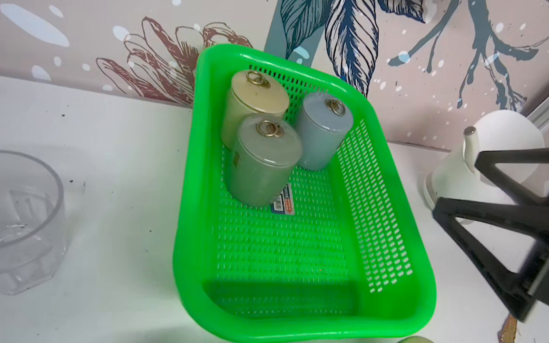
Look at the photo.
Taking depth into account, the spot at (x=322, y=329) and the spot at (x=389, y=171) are 23.9 centimeters apart.
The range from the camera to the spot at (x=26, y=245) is 25.0 centimeters.
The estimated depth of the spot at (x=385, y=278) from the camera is 36.8 centimeters.
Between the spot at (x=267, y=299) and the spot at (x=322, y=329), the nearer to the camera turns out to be the spot at (x=322, y=329).
